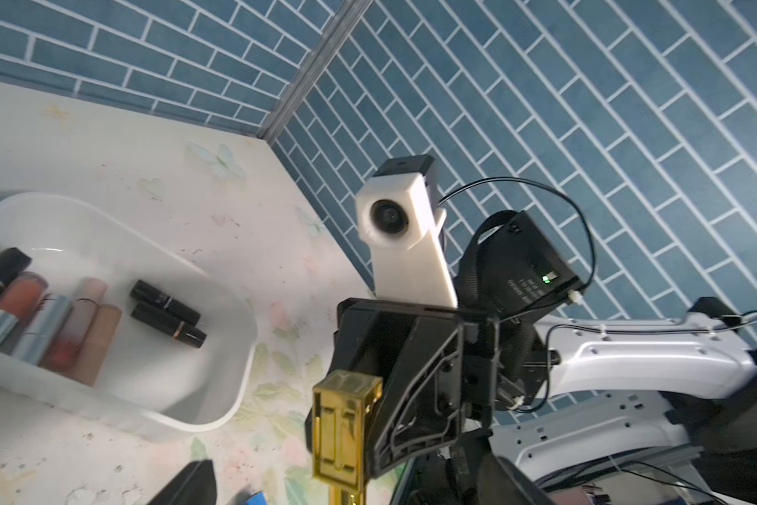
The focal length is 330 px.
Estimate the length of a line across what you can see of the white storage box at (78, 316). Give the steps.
Real size ≈ 16.5 cm
Endpoints: (49, 403), (113, 218)
Apparent size = √((113 − 49)² + (403 − 218)²) = 196 px
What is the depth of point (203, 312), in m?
0.40
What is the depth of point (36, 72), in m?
0.44
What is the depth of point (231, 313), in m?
0.39
